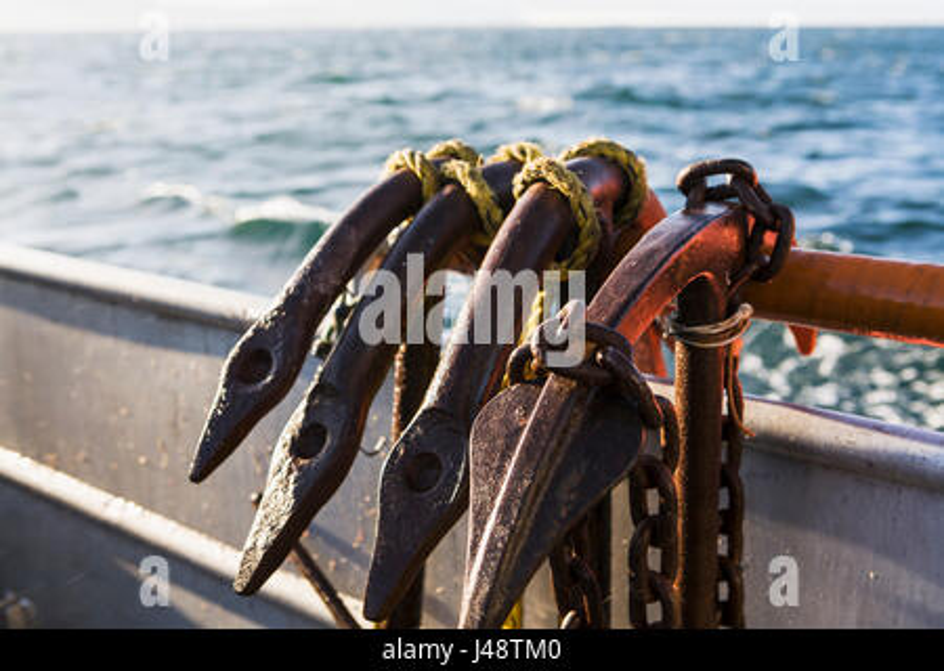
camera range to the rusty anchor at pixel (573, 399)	1.20 metres
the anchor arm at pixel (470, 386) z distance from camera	1.35 metres
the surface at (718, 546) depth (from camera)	1.50 metres
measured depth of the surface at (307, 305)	1.47 metres
